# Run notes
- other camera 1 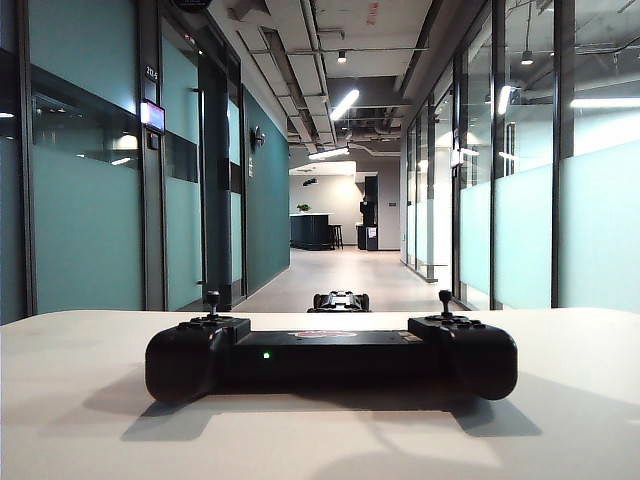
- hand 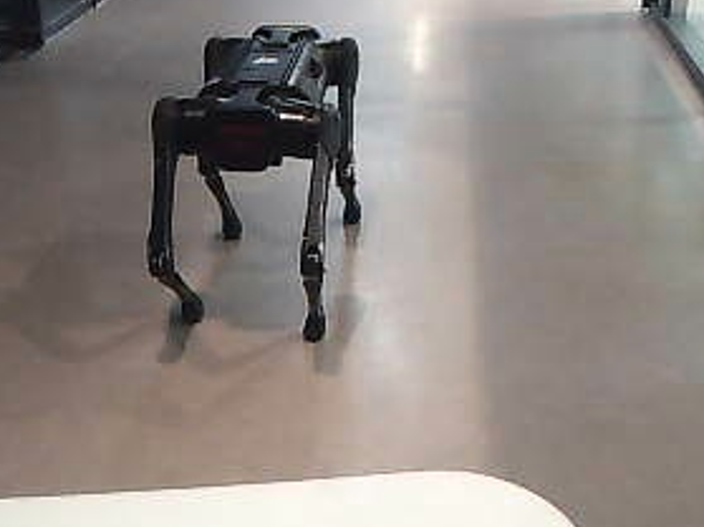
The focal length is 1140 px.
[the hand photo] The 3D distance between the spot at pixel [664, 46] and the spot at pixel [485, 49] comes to 0.7 m.
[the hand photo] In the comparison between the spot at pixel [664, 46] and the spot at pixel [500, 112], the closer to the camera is the spot at pixel [500, 112].
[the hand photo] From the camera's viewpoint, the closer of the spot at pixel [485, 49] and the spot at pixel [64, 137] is the spot at pixel [64, 137].
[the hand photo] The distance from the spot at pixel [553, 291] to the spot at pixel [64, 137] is 1.7 m.
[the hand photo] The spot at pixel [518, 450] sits 1.9 m from the camera.
